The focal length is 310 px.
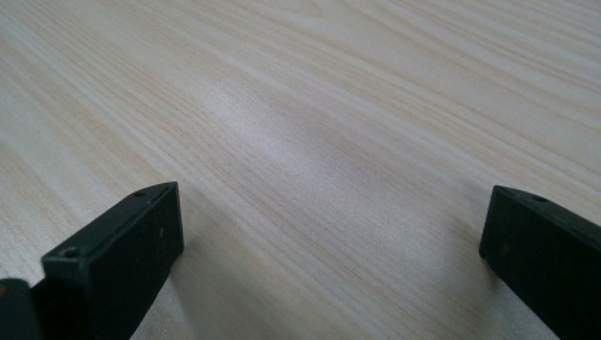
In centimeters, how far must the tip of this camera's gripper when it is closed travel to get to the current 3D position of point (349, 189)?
1.0

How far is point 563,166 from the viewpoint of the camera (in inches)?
4.33

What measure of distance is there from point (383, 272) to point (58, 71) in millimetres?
151

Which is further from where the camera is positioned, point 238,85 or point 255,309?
point 238,85

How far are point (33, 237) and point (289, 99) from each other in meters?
0.098

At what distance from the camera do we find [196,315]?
3.47 inches

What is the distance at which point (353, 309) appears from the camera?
8.9cm

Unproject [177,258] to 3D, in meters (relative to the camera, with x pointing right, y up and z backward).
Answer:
(-0.038, -0.028, -0.095)

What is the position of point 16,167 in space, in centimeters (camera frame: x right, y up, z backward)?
(-10.1, 0.1, -10.9)

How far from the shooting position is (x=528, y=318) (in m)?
0.088

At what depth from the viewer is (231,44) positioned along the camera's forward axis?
13.7 cm

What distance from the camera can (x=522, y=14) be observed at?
0.147 m

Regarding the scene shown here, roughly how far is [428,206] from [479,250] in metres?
0.020

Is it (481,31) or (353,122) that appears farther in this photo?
(481,31)

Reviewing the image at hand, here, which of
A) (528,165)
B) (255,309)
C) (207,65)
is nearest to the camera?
(255,309)

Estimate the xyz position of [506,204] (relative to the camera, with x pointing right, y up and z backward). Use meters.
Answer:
(0.050, -0.008, -0.074)

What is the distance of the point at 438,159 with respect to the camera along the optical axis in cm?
11.1

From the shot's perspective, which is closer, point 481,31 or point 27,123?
point 27,123

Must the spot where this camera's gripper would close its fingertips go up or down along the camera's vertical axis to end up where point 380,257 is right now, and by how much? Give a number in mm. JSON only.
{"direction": "down", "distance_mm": 21}

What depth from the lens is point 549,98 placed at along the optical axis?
4.88 inches

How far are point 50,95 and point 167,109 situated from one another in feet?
0.164

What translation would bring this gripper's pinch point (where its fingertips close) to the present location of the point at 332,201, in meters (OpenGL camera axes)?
(0.002, -0.004, 0.009)

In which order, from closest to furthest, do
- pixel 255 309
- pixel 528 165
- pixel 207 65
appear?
pixel 255 309
pixel 528 165
pixel 207 65

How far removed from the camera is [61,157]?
111 mm

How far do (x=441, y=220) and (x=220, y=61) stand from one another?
10.7 centimetres

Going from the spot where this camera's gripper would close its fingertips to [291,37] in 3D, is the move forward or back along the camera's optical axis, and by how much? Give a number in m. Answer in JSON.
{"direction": "forward", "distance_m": 0.026}

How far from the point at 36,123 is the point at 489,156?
0.561 ft
